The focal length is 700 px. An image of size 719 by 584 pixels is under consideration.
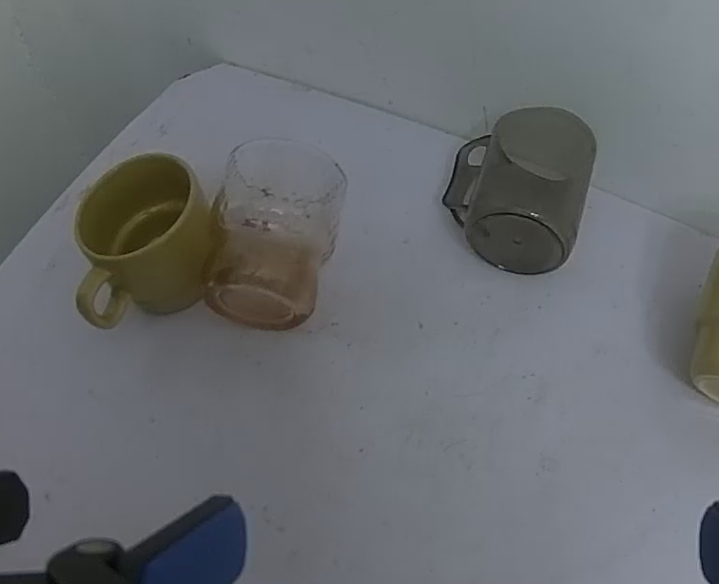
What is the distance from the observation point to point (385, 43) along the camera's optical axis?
1.587 feet

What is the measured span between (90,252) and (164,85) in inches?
14.70

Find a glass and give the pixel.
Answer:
[273, 240]

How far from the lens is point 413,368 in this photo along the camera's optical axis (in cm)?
41.3

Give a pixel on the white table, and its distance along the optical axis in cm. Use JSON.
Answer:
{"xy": [454, 406], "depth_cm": 39.4}

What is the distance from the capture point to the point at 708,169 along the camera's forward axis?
1.283 ft

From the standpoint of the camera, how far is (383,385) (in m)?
0.41

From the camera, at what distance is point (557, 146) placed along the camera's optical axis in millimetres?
409

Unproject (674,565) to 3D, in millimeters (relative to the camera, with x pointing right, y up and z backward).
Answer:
(159, -142, -318)

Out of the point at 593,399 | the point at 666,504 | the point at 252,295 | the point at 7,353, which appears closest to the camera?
the point at 666,504

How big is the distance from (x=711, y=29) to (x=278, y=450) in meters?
0.34

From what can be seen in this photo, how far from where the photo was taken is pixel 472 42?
0.43 meters

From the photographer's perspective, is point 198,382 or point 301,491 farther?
point 198,382

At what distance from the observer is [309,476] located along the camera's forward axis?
0.39m

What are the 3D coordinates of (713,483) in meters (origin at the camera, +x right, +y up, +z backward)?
(0.190, -0.104, -0.337)

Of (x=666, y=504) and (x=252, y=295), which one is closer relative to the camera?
(x=666, y=504)

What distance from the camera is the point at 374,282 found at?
17.85 inches

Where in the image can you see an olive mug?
(140,240)

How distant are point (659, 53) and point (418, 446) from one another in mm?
260

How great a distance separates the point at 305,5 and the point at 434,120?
132 millimetres
